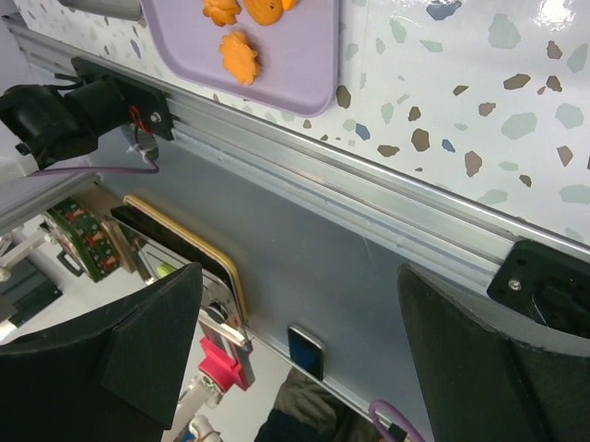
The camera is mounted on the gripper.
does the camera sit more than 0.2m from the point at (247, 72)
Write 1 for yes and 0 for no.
1
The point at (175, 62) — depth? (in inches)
approximately 15.0in
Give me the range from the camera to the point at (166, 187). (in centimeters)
approximately 60.1cm
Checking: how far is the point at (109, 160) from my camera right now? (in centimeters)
approximately 68.6cm
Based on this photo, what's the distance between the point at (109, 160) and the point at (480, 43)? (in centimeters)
approximately 67.2cm
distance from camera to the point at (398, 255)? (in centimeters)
approximately 35.8cm
